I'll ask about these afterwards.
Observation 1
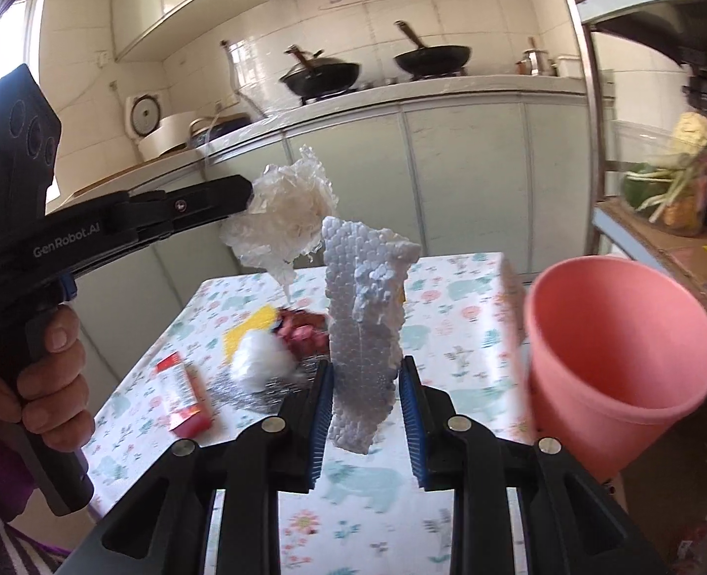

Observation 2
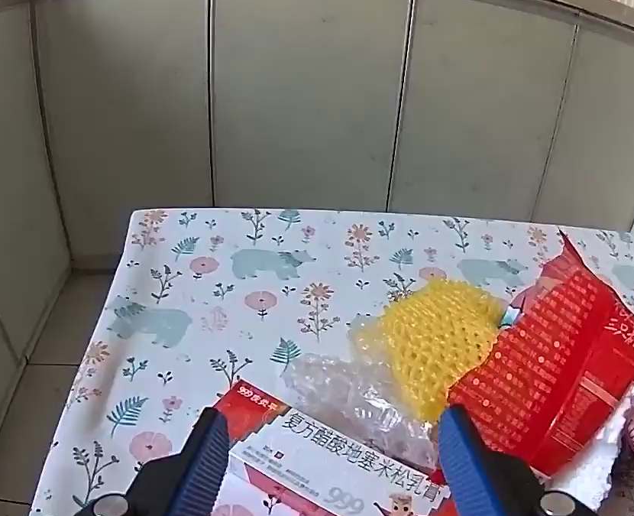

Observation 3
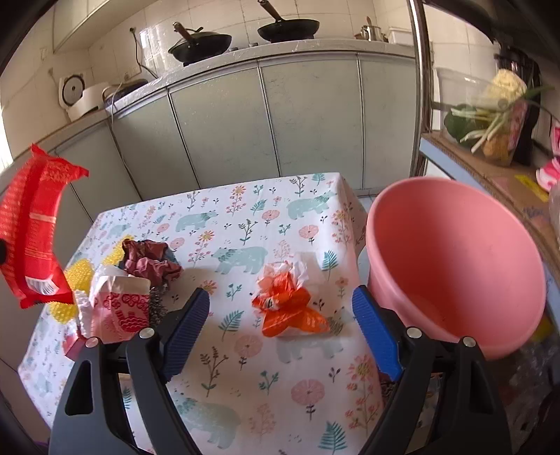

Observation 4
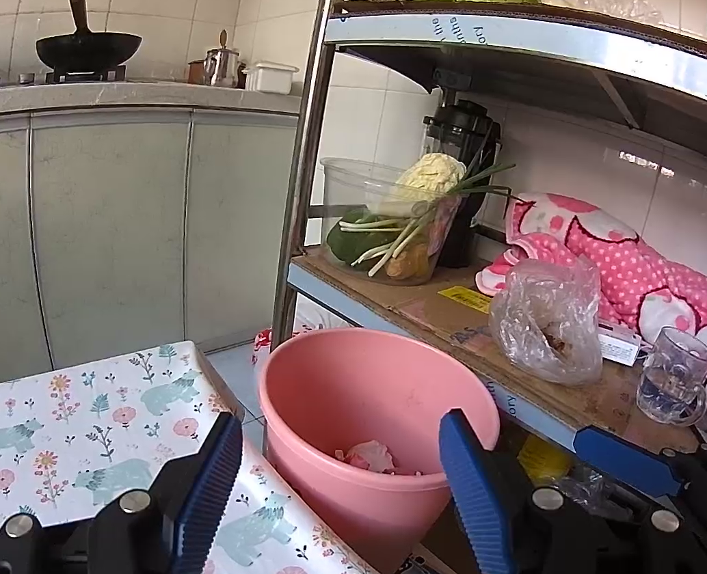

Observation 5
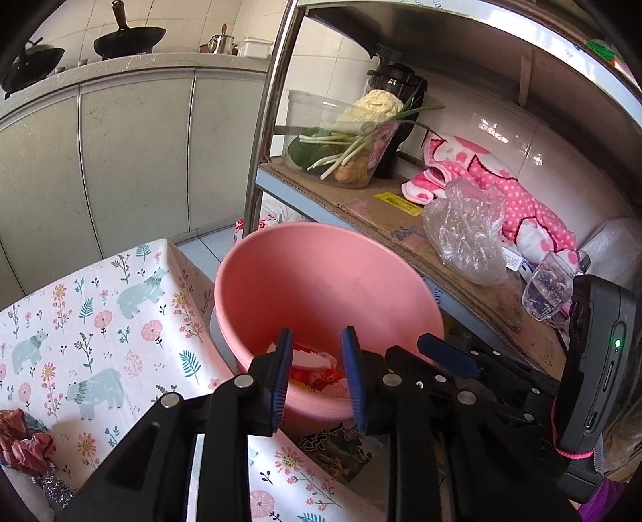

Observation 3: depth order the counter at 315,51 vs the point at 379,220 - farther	The counter at 315,51
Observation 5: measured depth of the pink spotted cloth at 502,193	29 cm
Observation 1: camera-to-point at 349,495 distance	18 cm
